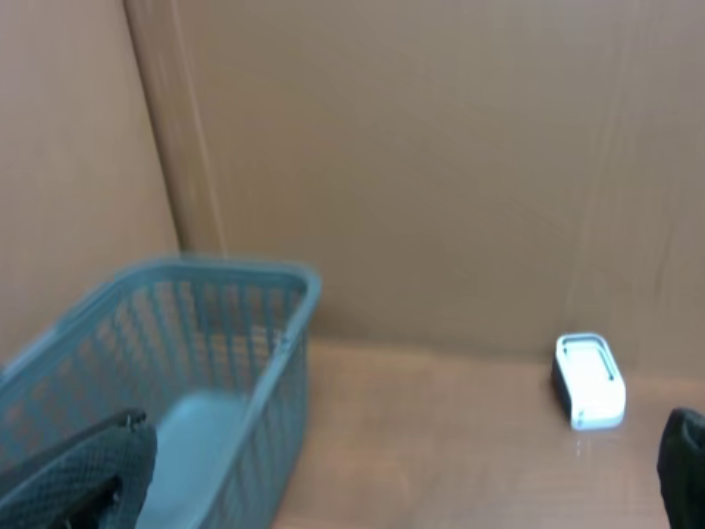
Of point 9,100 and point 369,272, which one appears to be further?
point 369,272

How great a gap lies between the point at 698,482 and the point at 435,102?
0.700m

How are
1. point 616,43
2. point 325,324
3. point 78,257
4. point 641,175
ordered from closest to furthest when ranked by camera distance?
1. point 616,43
2. point 641,175
3. point 78,257
4. point 325,324

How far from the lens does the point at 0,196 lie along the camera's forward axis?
2.077 feet

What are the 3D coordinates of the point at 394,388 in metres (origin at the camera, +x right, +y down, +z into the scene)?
(0.076, 0.221, 0.848)

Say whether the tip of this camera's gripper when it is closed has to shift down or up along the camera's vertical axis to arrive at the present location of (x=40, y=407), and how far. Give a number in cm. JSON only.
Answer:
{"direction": "down", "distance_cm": 13.1}

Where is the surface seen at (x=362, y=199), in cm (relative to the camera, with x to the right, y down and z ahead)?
(1.8, -11.3, 83.1)

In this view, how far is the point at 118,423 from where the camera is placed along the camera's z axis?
0.088 metres

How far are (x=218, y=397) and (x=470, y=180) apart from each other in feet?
1.814

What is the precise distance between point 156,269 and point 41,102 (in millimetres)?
263

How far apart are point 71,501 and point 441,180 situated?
29.02 inches

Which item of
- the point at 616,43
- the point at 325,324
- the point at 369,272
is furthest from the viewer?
the point at 325,324

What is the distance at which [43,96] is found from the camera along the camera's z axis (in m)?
0.676

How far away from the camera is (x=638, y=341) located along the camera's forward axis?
814 millimetres

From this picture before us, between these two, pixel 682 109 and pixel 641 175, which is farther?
pixel 641 175

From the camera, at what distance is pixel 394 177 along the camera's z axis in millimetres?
791

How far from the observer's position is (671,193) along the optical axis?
0.674 meters

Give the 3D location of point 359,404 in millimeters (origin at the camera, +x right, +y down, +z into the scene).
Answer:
(13, 241, 823)

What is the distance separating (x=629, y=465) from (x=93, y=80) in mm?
995

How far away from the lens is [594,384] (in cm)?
73.1

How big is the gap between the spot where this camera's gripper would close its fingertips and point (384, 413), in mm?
741

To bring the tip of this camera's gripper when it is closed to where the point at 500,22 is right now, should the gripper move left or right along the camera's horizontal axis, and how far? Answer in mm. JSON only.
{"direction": "right", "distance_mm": 192}

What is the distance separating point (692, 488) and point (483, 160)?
0.705 m

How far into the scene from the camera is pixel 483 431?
75.1cm

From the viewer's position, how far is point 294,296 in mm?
677

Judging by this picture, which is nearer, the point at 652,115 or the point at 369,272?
the point at 652,115

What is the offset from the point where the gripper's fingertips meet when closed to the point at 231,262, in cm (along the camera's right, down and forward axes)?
(-18.2, -3.7, 61.7)
